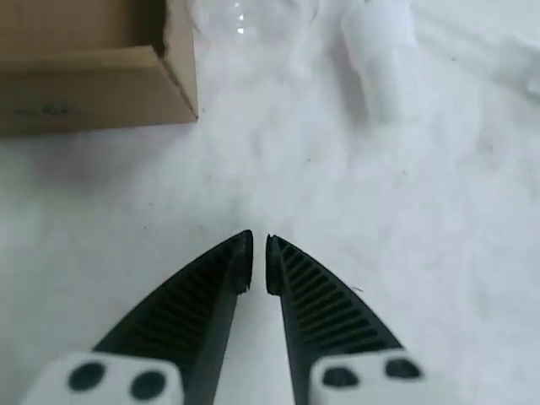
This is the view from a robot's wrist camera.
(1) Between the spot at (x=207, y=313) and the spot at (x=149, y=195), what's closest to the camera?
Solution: the spot at (x=207, y=313)
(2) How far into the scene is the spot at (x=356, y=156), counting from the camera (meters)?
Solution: 0.147 m
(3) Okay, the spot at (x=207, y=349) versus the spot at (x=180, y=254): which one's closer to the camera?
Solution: the spot at (x=207, y=349)
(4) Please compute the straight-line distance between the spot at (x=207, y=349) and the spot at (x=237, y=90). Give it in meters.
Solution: 0.097 m
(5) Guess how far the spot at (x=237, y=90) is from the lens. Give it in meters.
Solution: 0.147 m
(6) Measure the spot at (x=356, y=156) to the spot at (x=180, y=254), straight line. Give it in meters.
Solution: 0.077 m
